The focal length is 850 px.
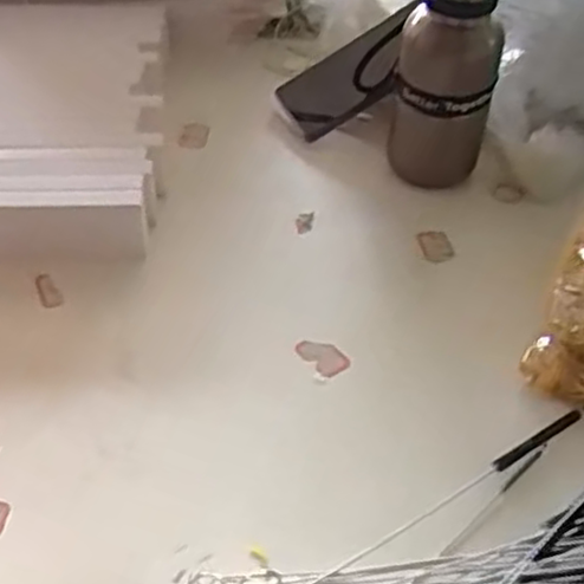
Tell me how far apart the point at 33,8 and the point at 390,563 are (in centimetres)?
59.3

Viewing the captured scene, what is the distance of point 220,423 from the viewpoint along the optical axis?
1.761ft

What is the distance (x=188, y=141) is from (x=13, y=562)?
41.7cm

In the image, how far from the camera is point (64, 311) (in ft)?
1.980

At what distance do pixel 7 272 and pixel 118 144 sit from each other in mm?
128

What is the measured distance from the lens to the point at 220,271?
63.9cm

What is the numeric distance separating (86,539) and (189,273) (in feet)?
0.744

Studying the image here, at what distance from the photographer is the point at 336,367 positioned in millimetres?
569

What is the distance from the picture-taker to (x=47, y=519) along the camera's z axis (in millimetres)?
480

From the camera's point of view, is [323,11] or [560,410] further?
[323,11]

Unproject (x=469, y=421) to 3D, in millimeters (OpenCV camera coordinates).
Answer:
(107, 78, 522)

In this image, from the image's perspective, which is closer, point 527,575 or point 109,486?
point 527,575

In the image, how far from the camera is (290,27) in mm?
874

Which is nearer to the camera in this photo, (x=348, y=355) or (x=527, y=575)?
(x=527, y=575)

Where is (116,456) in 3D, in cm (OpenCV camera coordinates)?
(-10.6, 9.9, 51.0)

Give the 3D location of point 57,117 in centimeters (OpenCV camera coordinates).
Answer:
(-19.5, -14.5, 70.1)

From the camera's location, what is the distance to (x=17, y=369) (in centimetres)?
56.7

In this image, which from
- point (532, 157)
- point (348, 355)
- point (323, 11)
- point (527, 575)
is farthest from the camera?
point (323, 11)

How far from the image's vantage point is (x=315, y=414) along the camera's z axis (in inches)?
21.38

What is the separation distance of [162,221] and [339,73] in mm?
202

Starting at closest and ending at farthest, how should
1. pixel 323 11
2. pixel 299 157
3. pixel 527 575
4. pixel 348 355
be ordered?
pixel 527 575 → pixel 348 355 → pixel 299 157 → pixel 323 11

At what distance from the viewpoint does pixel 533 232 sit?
2.116 feet

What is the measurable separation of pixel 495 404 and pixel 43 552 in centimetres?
27.9
